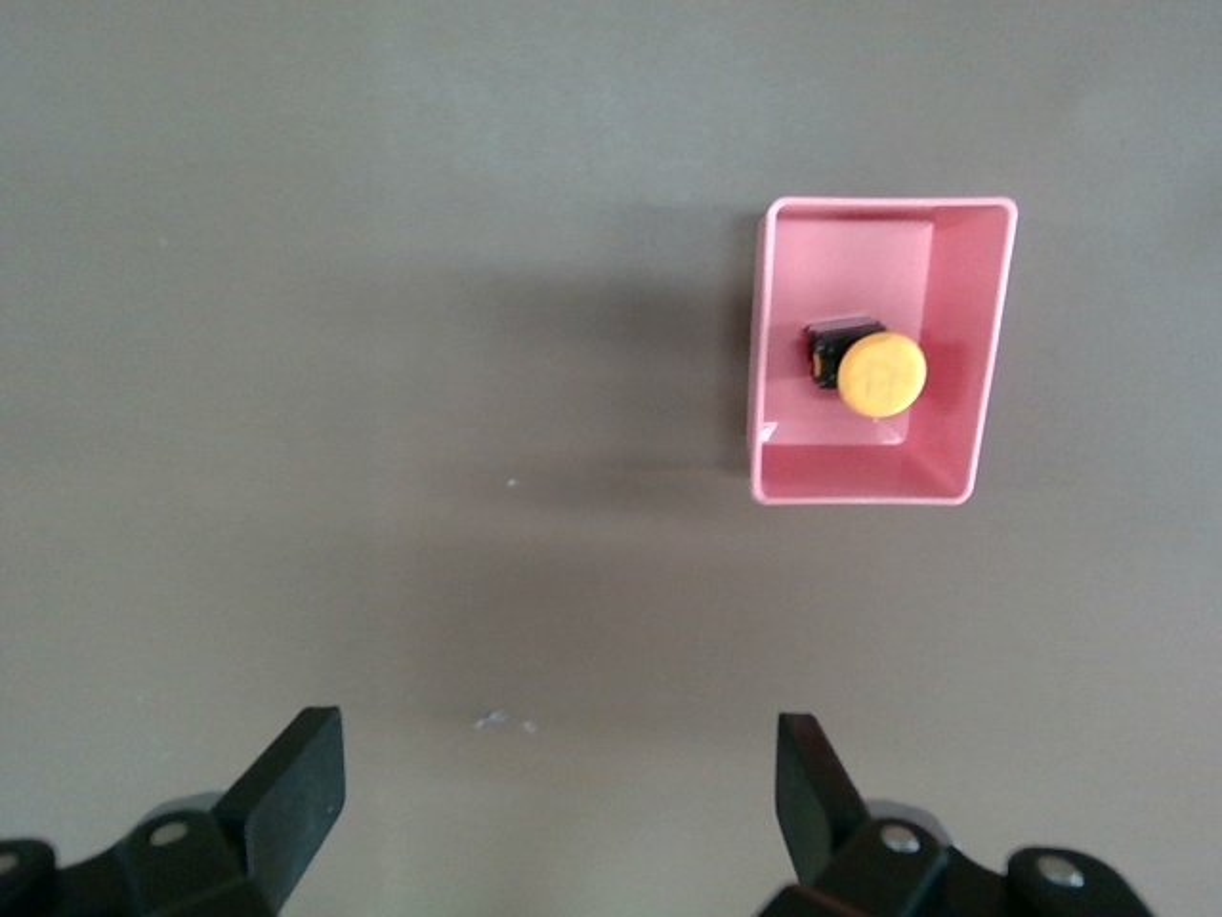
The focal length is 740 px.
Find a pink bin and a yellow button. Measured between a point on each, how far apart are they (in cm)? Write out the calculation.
Pink bin: at (919, 266), depth ≈ 39.3 cm
Yellow button: at (881, 383), depth ≈ 33.3 cm
Offset in the image plane ≈ 8.1 cm
Depth offset = 39.3 - 33.3 = 6.0 cm
Distance = √(offset in the image plane² + depth offset²) = √(8.1² + 6.0²) = 10.1 cm
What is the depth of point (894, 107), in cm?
36.9
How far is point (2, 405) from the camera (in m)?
0.428
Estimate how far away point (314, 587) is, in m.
0.464
